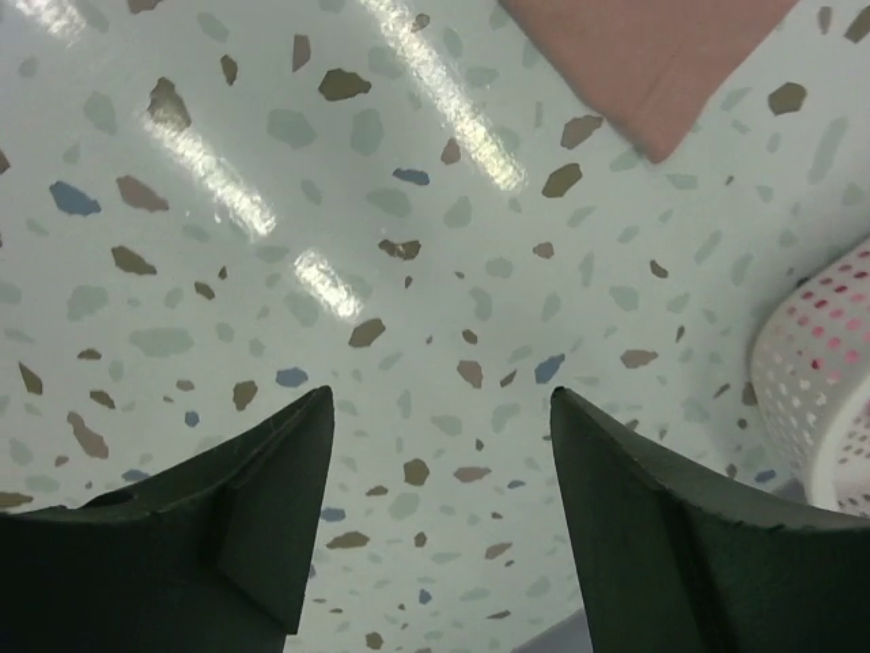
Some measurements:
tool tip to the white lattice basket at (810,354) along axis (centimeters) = 7.6
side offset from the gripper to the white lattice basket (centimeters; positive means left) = -17.9
